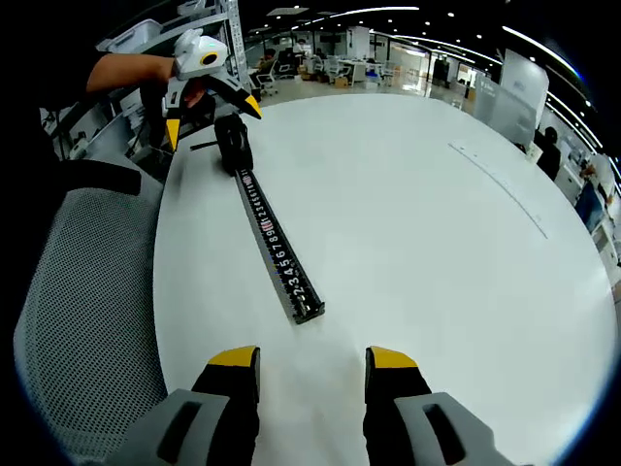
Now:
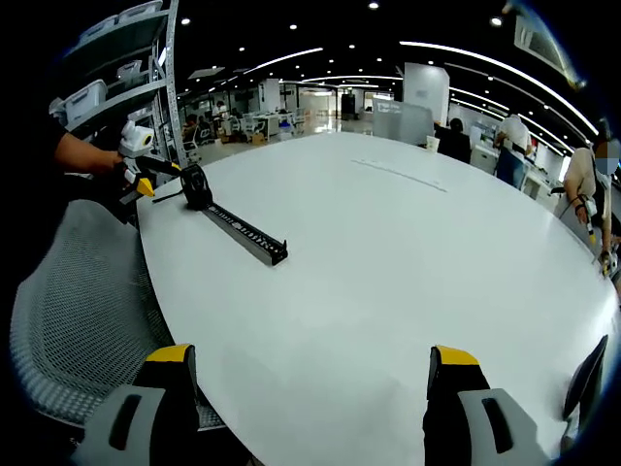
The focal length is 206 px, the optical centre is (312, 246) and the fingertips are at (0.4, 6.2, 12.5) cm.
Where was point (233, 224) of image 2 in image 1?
[262, 222]
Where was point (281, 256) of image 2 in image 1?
[313, 314]
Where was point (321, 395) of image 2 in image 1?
out of view
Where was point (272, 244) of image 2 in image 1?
[305, 290]
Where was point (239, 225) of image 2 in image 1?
[270, 227]
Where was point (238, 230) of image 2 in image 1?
[265, 238]
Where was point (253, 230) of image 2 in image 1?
[286, 247]
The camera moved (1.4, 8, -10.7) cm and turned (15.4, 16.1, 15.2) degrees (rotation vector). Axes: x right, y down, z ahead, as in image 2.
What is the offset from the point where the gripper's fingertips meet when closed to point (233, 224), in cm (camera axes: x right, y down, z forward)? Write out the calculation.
In image 1: (262, 222)
Lens distortion: small
Corrected for the turn = (262, 222) rotated by (-15.4, -16.1, -15.2) degrees = (196, 302)
Disparity in y = 302 - 224 = 78 px
Pixels from centre = 302 - 246 = 56 px
Depth = (focal length * move down - pixels from centre * move ahead) / disparity = (206 * 8 - 56 * (-10.7)) / 78 = (1648 - (-599.2)) / 78 = 2247.2 / 78 = 28.8 cm
Right of the camera: about -11.8 cm
Down from the camera: about -3.3 cm
From the fingertips = (right, down, depth) - fingertips = (-11.8, -3.3, 28.8) - (0.4, 6.2, 12.5) = (-12.2, -9.5, 16.3) cm
Would closing now pinch that exact spot? no
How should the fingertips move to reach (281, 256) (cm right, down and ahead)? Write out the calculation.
In image 1: (313, 314)
Lens distortion: small
Corrected for the turn = (313, 314) rotated by (-15.4, -16.1, -15.2) degrees = (280, 391)
Disparity in y = 391 - 256 = 135 px
Pixels from centre = 391 - 246 = 145 px
Depth = (focal length * move down - pixels from centre * move ahead) / disparity = (206 * 8 - 145 * (-10.7)) / 135 = (1648 - (-1551.5)) / 135 = 3199.5 / 135 = 23.7 cm
Right of the camera = (x - centre x) * depth / focal length = (281 - 312) * 23.7 / 206 = -3.6 cm
Down from the camera = (y - centre y) * depth / focal length = (256 - 246) * 23.7 / 206 = 1.2 cm
From the fingertips = (right, down, depth) - fingertips = (-3.6, 1.2, 23.7) - (0.4, 6.2, 12.5) = (-4.0, -5.0, 11.2) cm
Would closing now pinch that exact spot? no
